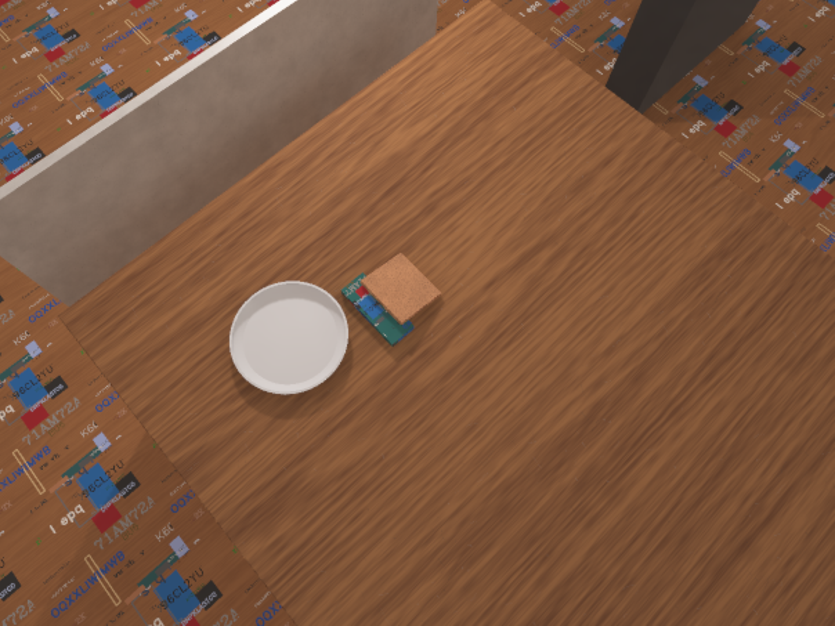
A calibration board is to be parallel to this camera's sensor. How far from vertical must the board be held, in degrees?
Roughly 69°.
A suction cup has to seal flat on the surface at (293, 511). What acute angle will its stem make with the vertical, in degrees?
Roughly 0°.
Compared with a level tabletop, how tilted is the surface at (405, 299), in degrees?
Roughly 11°.
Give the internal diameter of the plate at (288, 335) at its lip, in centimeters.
Roughly 18.5 cm.
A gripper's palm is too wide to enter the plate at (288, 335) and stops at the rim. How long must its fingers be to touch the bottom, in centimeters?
Roughly 1.4 cm.
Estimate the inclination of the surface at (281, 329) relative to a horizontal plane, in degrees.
Roughly 0°.
